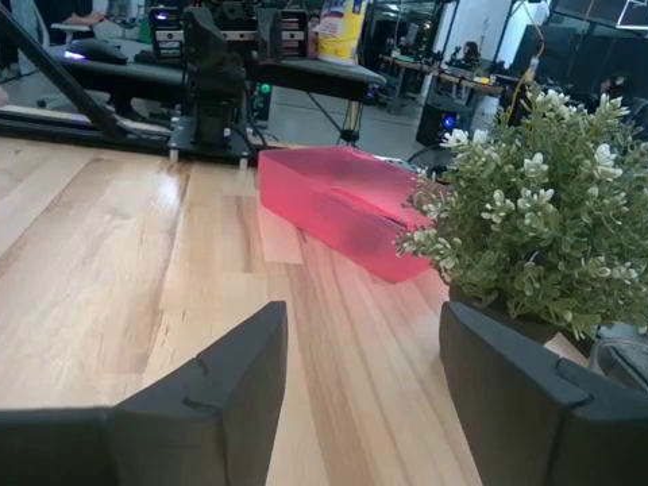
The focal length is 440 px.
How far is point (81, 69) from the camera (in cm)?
93.7
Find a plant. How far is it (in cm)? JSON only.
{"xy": [563, 235], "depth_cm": 23.2}
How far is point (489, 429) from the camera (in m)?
0.08
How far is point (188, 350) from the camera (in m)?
0.32
